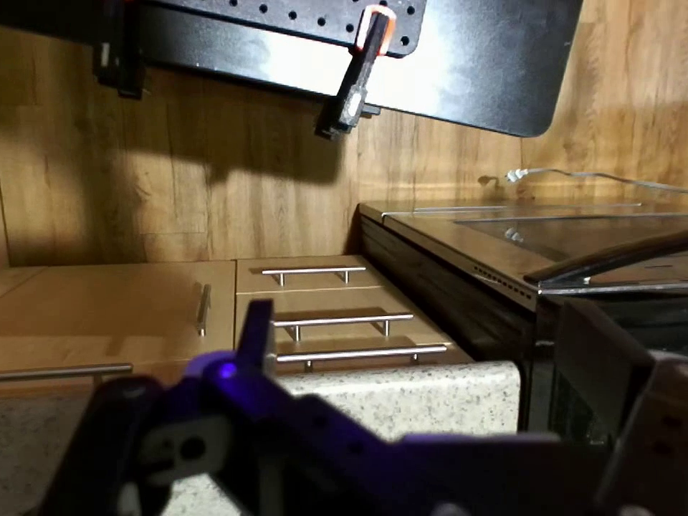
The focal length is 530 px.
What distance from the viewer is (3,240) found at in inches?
47.67

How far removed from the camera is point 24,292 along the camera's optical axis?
0.991 m

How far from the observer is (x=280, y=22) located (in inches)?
17.83

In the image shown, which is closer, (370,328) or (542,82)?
(542,82)

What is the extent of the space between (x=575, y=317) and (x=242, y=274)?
1.029 m

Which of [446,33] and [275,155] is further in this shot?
[275,155]

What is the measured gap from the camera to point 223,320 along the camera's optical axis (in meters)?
0.796

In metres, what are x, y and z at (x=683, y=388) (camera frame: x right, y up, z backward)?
(0.070, -0.027, -0.113)

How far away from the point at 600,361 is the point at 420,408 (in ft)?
1.467

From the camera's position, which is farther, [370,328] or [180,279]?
[180,279]

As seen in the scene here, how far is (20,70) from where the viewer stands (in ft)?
3.857

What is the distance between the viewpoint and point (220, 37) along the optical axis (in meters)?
0.451

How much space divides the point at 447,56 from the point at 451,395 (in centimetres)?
34.3

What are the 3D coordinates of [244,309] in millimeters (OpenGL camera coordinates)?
(-164, -85, -853)

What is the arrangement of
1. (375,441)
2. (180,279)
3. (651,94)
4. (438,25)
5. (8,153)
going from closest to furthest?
1. (375,441)
2. (438,25)
3. (180,279)
4. (8,153)
5. (651,94)

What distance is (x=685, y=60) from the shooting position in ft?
4.961

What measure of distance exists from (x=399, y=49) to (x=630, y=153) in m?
1.315

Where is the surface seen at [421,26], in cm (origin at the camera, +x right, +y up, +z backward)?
(7.0, 20.9, -48.1)

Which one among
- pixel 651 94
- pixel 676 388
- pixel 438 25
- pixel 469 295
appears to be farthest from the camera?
pixel 651 94

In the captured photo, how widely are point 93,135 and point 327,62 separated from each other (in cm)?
98.3

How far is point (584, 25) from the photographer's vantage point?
143.1 cm

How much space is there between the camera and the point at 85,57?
1201 millimetres

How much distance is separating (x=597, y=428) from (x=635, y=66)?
4.191 feet
